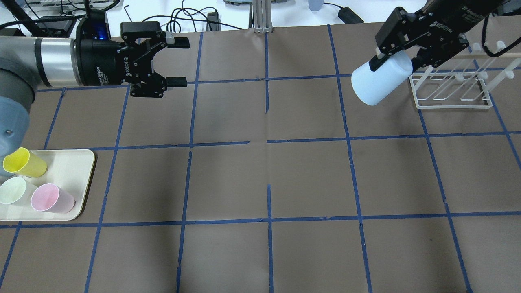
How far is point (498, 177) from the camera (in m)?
0.799
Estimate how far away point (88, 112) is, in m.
0.964
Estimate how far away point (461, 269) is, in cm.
71.4
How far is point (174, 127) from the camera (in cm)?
92.4
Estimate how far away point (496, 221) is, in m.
0.751
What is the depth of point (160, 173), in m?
0.863
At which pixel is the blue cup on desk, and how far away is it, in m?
(314, 5), 1.177 m
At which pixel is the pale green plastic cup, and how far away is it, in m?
(12, 189), 0.812 m
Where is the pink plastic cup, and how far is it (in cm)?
(47, 197), 80.6 cm
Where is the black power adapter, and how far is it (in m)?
(346, 14), 1.156 m
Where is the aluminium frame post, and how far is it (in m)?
(262, 9), 0.971 m
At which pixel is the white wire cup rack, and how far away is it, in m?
(442, 90), 0.909 m
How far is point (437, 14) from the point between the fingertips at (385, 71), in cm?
13.2
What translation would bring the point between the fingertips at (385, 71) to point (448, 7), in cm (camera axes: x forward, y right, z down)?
-13.5, 2.3, -4.9
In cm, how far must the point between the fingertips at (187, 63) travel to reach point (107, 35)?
14.7
